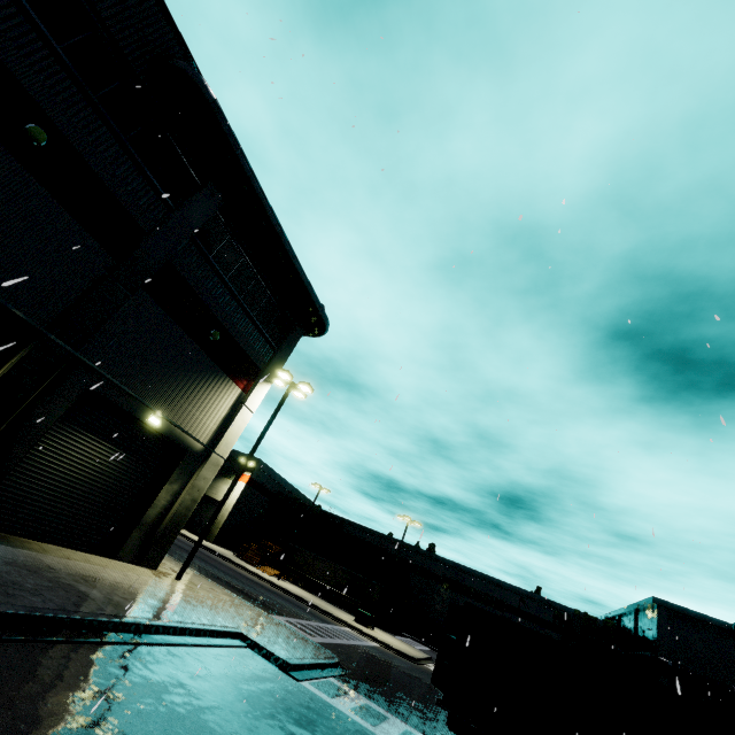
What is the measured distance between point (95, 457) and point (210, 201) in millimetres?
10226

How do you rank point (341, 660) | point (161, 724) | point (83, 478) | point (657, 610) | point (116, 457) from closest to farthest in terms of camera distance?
point (161, 724) < point (83, 478) < point (116, 457) < point (341, 660) < point (657, 610)

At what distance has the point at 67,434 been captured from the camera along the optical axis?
11719mm

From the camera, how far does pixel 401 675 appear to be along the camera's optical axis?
63.8 feet

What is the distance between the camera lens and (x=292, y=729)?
7629 millimetres

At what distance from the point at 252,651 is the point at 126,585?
15.3 ft

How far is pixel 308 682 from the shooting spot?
437 inches

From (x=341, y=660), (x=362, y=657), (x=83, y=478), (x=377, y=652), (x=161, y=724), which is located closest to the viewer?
(x=161, y=724)

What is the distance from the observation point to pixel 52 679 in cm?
556

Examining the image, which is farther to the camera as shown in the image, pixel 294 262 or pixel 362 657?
pixel 362 657

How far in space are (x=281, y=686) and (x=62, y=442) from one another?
9.75 m

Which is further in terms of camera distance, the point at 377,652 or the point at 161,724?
the point at 377,652

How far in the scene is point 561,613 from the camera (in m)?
47.7

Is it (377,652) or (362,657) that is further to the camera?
(377,652)

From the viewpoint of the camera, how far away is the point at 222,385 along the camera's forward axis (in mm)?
16547

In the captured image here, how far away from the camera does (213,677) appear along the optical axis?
832cm

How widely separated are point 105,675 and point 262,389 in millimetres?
13017

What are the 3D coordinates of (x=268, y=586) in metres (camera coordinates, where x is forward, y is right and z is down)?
(30.73, -8.31, 18.30)

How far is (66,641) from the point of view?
265 inches

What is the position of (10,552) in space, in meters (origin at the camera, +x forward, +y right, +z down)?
(9.04, -8.77, 4.56)

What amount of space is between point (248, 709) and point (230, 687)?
86cm

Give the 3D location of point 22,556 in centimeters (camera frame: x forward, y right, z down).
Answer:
(918, -862, 472)

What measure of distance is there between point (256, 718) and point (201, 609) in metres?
6.04
